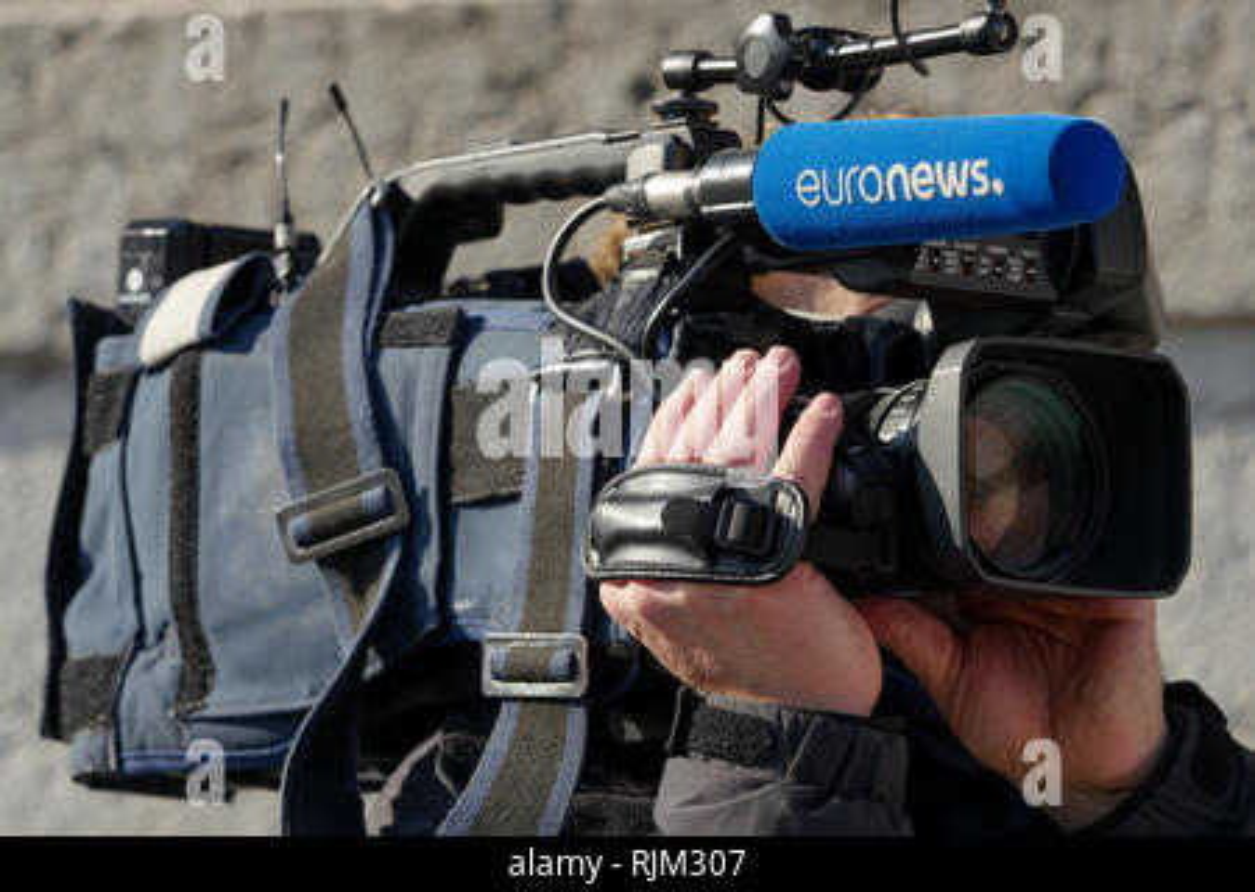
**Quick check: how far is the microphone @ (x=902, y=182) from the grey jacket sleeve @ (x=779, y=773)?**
0.32 meters

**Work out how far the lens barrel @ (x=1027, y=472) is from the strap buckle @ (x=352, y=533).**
0.36 meters

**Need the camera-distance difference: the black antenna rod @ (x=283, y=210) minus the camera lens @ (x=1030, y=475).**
0.37 meters

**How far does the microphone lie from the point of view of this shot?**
1.30 meters

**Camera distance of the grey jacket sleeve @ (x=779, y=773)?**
1.49 meters

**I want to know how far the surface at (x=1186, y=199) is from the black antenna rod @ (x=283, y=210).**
0.69 meters

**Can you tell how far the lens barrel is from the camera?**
1.47 meters

